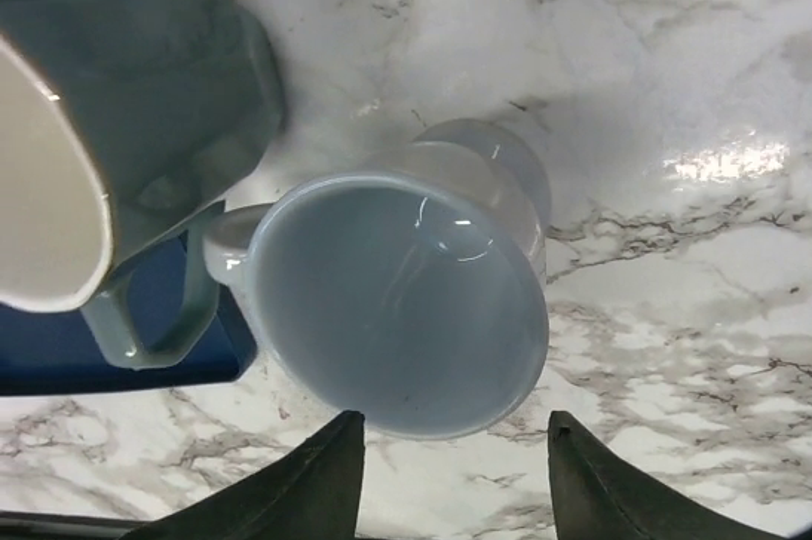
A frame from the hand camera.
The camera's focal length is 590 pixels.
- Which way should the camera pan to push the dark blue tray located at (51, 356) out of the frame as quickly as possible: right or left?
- Right.
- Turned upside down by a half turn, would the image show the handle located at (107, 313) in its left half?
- No.
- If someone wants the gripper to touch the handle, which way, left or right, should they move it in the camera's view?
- Left.
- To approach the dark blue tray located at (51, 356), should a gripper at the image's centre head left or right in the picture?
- Left.
